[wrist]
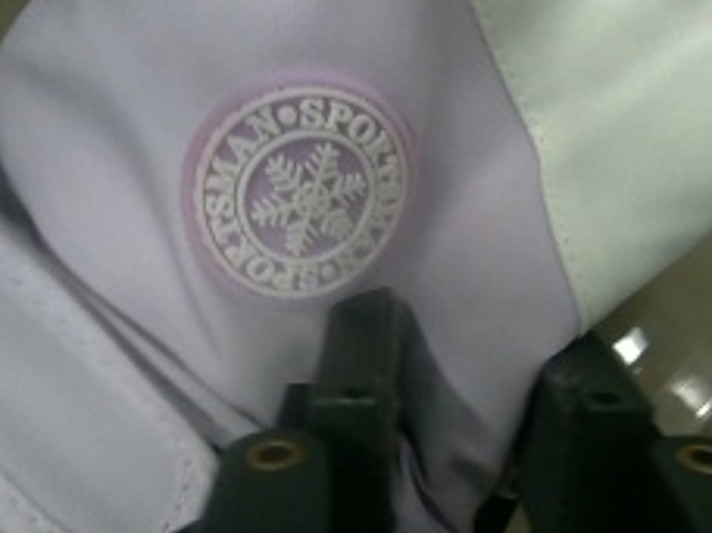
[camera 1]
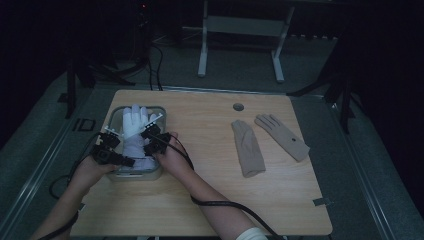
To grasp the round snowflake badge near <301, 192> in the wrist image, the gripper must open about three centimetres.
